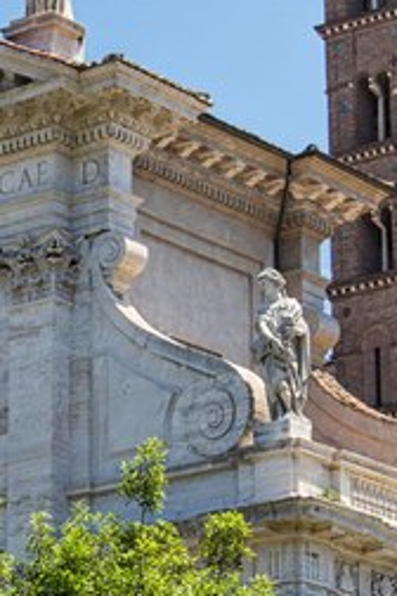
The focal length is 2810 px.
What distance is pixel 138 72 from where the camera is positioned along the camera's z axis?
41.6m

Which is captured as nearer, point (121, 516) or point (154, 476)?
point (154, 476)

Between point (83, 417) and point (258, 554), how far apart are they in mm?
4178

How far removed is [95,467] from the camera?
40719mm

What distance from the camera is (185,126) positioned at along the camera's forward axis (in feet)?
142

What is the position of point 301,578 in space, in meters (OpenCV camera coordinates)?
(1.39, 3.79, 38.00)

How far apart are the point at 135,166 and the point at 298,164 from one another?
12.3 feet

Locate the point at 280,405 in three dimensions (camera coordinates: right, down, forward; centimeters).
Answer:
(113, 149, 3891)

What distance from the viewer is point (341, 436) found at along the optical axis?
45.8 m

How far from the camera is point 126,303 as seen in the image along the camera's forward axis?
136 feet

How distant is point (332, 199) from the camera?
154 ft

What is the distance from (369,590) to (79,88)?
8.55 metres

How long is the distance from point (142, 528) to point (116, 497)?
8756 millimetres

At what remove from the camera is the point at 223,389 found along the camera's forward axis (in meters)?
39.5

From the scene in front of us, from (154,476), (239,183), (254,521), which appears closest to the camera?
(154,476)

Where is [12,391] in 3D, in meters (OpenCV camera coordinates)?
(-2.75, 1.38, 41.61)

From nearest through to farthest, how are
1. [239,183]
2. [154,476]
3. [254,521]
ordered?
[154,476] < [254,521] < [239,183]

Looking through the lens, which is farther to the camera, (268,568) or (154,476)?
(268,568)

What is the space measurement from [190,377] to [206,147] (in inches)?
215

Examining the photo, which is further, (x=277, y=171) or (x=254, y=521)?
(x=277, y=171)

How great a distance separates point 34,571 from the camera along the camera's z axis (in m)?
29.9

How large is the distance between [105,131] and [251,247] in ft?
16.2

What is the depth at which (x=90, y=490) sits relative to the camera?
4037 centimetres
